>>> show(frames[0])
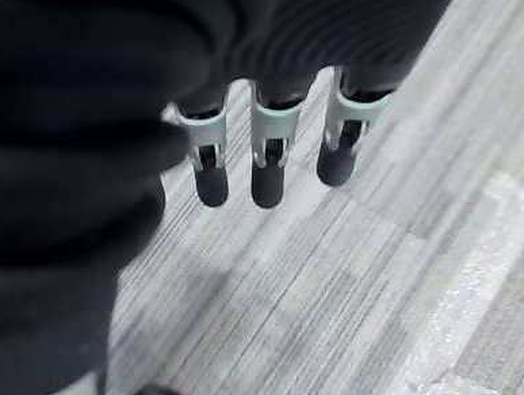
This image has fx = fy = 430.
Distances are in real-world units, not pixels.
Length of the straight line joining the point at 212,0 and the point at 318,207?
The point at 212,0 and the point at 318,207 sit about 505 mm from each other.
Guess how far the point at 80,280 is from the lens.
From the lens, the point at 80,280 is about 57 mm away.
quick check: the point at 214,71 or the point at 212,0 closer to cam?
Between the point at 214,71 and the point at 212,0, the one that comes first in depth is the point at 212,0.
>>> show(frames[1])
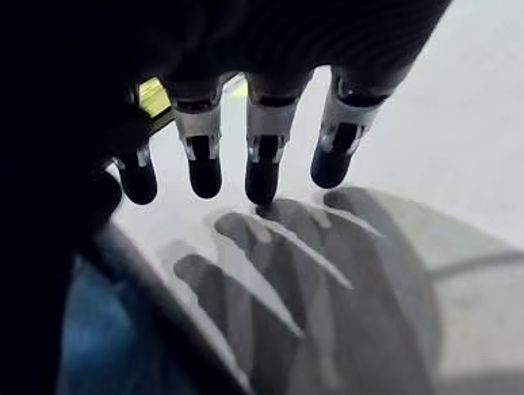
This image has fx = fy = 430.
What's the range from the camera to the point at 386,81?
The camera is separated from the point at 386,81 by 115 mm.
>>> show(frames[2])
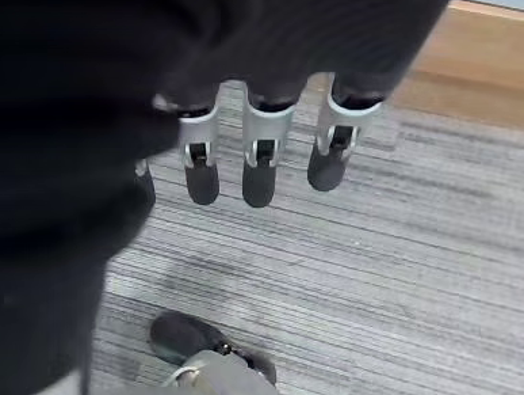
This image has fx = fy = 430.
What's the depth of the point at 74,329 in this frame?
From the viewpoint of this photo, the point at 74,329 is 76 mm away.
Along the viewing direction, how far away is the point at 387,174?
The point at 387,174 sits 662 mm from the camera.
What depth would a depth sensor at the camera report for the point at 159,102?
In this image, the depth of the point at 159,102 is roughly 74 mm.
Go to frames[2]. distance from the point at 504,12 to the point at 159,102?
The Euclidean distance from the point at 504,12 to the point at 159,102 measures 548 mm.
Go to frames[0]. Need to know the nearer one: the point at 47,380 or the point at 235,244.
The nearer to the camera, of the point at 47,380 and the point at 235,244, is the point at 47,380.
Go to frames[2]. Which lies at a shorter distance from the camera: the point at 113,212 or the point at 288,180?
Of the point at 113,212 and the point at 288,180, nearest the camera position is the point at 113,212.
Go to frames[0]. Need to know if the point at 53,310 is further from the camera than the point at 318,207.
No
